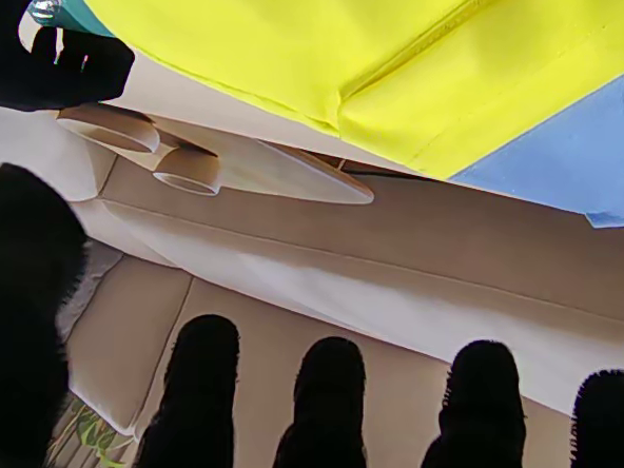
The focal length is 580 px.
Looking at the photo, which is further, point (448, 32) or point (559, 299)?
point (559, 299)

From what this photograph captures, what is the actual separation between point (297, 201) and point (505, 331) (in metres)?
0.303

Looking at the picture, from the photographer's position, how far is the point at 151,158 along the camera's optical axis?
0.895 m

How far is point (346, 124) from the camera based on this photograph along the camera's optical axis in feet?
0.845

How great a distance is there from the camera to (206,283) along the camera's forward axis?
0.784 m

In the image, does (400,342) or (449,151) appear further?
(400,342)

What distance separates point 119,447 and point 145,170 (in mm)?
411

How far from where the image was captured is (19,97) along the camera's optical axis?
1.384ft

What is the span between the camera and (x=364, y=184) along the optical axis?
68.0 centimetres

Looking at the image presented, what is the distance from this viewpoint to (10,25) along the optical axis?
0.387 m

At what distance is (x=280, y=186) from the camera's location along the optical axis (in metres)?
0.741

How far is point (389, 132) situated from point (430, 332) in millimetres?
371

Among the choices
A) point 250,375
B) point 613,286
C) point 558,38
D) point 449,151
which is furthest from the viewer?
point 250,375

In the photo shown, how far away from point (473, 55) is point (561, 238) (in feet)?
1.276

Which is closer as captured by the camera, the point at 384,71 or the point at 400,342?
the point at 384,71

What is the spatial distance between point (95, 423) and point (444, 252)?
19.24 inches

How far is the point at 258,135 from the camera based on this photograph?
25.83 inches

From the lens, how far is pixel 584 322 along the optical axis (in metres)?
0.514

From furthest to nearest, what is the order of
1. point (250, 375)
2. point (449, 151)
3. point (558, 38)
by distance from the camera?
point (250, 375) > point (449, 151) > point (558, 38)

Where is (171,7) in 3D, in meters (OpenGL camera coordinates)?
(-0.052, 0.084, -0.211)

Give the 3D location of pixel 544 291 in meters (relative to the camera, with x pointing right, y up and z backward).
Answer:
(0.218, -0.053, -0.537)

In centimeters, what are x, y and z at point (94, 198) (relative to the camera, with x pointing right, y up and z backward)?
(-34.6, 5.7, -92.1)

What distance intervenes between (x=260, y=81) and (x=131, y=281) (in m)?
0.657
